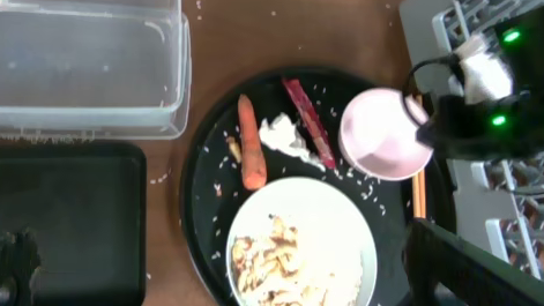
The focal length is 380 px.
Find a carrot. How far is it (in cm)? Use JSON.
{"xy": [253, 159], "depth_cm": 46.7}
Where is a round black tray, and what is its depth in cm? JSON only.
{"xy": [209, 209], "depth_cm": 46.4}
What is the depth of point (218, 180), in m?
0.48
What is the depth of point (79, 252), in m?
0.43
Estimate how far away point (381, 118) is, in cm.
53.6
